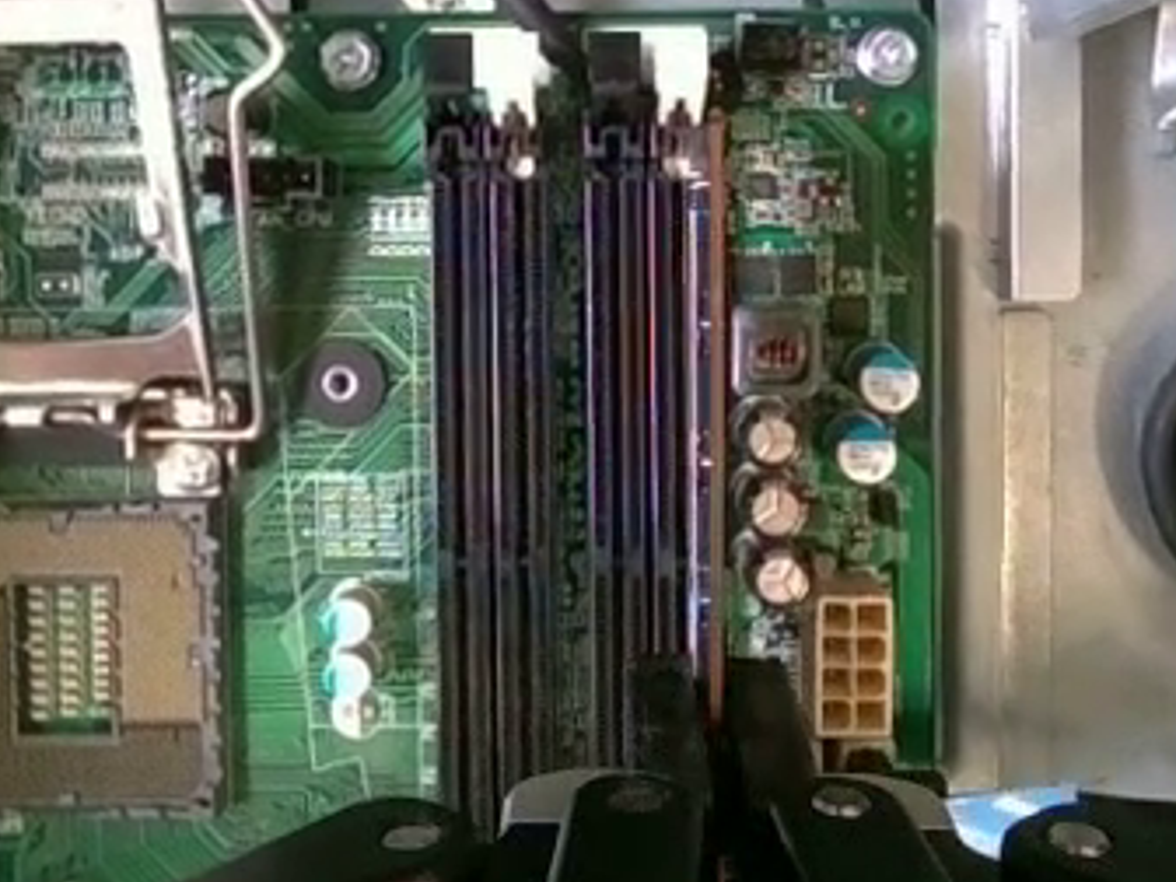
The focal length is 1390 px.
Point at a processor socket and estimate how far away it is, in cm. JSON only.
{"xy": [71, 659], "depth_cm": 18.6}
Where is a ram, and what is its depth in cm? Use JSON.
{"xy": [701, 467], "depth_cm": 17.7}
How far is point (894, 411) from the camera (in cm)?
18.0
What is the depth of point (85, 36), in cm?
16.3
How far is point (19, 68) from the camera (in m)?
0.18
